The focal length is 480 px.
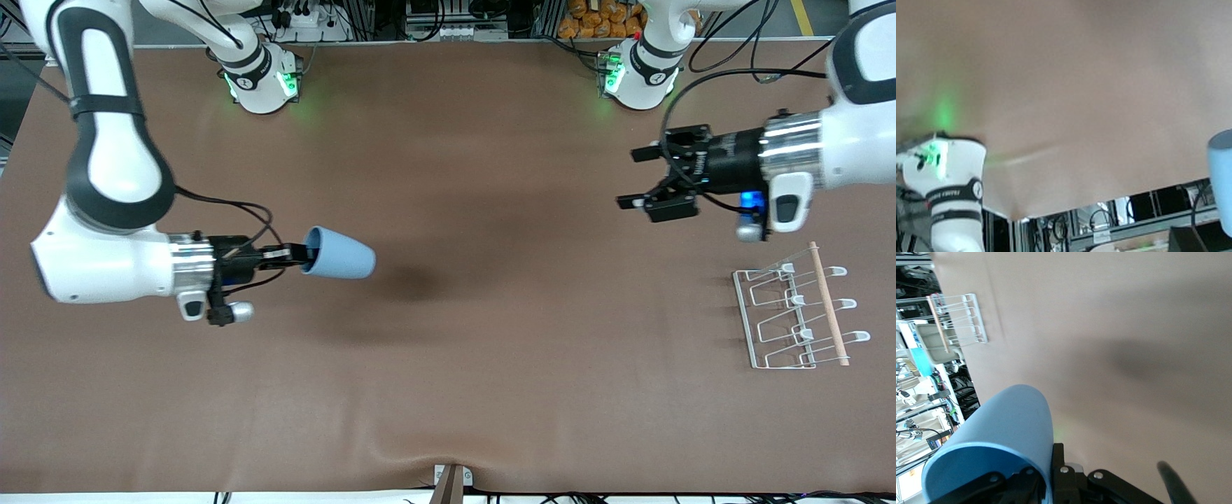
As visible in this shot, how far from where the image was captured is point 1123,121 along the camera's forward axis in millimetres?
1128

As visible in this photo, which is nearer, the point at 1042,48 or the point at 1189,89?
the point at 1042,48

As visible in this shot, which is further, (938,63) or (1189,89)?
(1189,89)

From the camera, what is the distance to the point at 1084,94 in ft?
3.246

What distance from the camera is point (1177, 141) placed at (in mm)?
1274

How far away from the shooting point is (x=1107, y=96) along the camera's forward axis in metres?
1.012

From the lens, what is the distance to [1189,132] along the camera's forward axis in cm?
123.3

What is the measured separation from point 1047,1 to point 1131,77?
0.970ft

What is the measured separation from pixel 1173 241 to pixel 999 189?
1.319 metres

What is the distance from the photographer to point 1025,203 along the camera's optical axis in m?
1.588

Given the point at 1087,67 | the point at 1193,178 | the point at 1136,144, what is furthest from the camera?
the point at 1193,178

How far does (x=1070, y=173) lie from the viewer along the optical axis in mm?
1391

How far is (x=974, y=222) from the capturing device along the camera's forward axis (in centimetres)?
106.6

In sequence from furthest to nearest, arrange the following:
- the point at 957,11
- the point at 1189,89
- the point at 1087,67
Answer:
the point at 1189,89, the point at 1087,67, the point at 957,11

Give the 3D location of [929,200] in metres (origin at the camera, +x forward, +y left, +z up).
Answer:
(1.088, 0.299, -0.164)

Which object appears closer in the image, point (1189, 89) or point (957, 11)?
point (957, 11)

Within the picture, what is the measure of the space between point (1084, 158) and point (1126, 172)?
18.6 centimetres

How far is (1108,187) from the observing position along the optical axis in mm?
1530

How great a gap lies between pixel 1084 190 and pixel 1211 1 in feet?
2.932

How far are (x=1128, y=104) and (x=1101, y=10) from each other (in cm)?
34.2

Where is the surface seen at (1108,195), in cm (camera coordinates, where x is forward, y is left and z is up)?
(160.6, -14.7, -22.4)

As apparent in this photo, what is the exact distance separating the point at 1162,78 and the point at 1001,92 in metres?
0.324

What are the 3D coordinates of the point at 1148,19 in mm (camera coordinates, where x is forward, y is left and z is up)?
(786, -141, 179)
